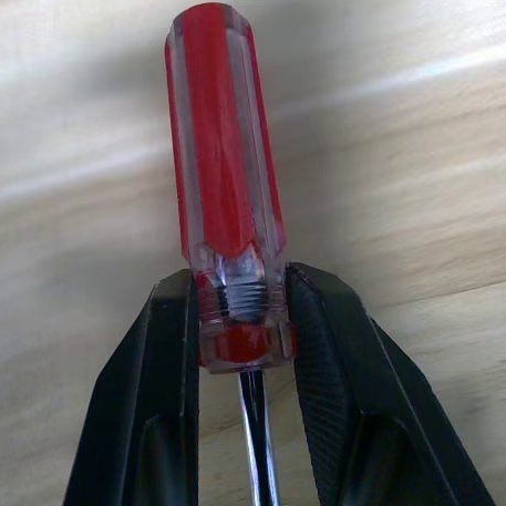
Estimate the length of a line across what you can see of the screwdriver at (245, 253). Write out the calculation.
Physical span ≈ 2.1 cm
Edges: (186, 259), (282, 250)
Span in the image = √((282 − 186)² + (259 − 250)²) = 96 px
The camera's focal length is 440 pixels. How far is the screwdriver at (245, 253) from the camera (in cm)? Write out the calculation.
Depth = focal length × physical span ÷ span in the image = 440 × 2.1 ÷ 96 = 9.6 cm
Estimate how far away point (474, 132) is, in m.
0.109
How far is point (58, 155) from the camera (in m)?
0.121
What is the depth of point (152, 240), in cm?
11.6
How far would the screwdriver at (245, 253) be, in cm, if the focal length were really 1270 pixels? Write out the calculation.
Depth = focal length × physical span ÷ span in the image = 1270 × 2.1 ÷ 96 = 27.8 cm
